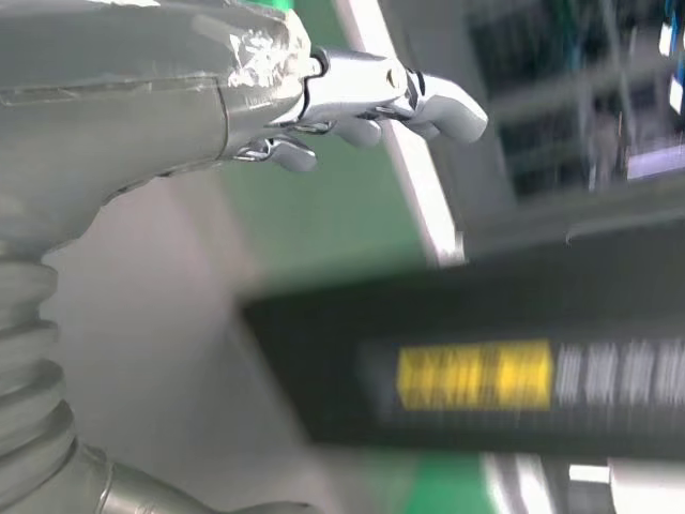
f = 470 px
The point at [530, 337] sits 248mm from the camera.
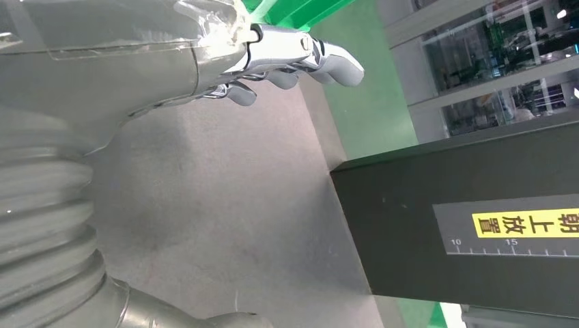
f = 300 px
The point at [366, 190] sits 292mm from the camera.
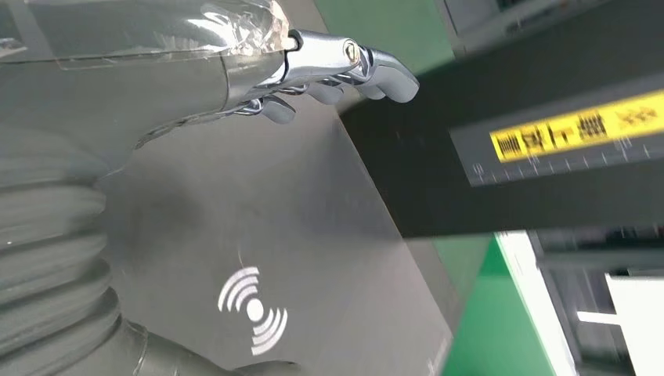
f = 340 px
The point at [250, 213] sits 234mm from the camera.
